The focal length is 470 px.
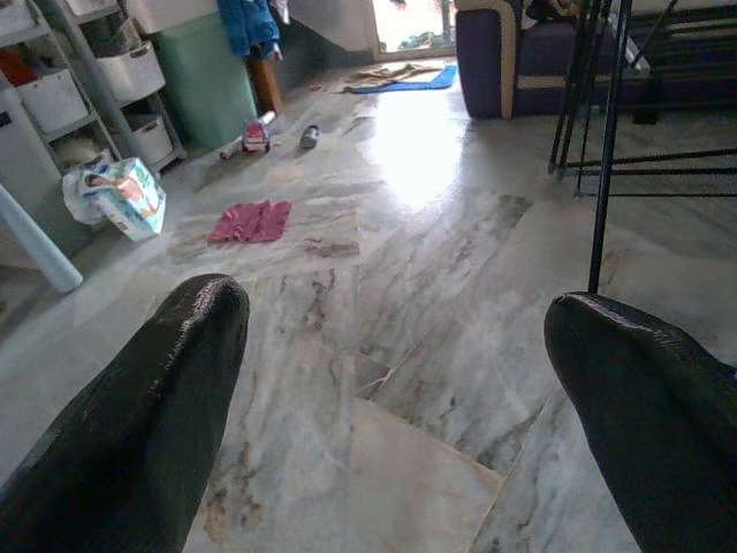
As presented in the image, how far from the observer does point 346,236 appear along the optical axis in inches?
55.80

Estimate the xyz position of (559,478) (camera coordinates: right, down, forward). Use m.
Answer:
(0.311, 0.344, 0.784)

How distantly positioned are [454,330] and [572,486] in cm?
40.1

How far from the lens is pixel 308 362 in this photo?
1.054m

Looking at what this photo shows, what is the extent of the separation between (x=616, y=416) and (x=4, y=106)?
1.749 m

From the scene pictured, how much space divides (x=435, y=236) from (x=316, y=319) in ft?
1.423

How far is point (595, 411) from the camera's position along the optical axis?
84mm

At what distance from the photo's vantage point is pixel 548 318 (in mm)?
103

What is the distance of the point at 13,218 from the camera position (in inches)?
49.61

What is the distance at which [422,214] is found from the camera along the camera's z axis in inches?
56.83

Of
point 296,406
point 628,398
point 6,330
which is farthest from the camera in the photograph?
point 6,330

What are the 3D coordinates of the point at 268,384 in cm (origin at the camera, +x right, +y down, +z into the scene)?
(-23.0, 24.1, 102.2)

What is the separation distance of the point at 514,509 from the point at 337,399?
38.9cm

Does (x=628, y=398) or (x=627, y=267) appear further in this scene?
(x=627, y=267)

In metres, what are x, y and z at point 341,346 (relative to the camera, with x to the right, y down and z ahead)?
(-0.075, 0.166, 1.081)

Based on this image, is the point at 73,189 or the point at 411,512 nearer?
the point at 411,512

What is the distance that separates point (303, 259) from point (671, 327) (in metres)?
1.306

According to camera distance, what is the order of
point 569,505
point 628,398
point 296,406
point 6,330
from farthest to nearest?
1. point 6,330
2. point 296,406
3. point 569,505
4. point 628,398

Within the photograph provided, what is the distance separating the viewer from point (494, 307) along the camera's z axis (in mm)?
1104

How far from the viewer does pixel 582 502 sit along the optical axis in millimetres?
750

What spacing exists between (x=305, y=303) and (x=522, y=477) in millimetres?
654

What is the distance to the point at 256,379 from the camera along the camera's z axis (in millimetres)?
1035

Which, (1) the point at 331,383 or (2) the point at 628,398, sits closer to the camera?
(2) the point at 628,398
